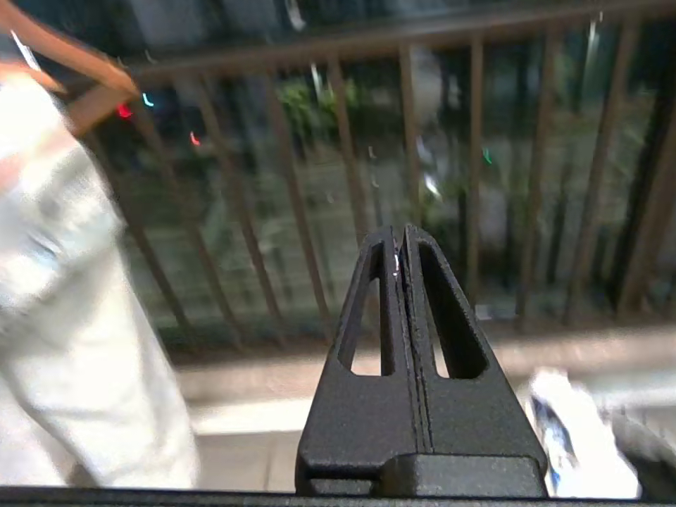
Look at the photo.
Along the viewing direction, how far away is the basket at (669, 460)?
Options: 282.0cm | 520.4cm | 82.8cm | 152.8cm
82.8cm
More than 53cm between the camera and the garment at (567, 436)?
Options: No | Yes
Yes
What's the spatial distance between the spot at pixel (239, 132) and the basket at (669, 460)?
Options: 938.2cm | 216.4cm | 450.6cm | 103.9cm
103.9cm
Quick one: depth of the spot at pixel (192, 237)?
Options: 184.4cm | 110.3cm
110.3cm
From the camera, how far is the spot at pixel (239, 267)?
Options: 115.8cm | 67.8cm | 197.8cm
115.8cm
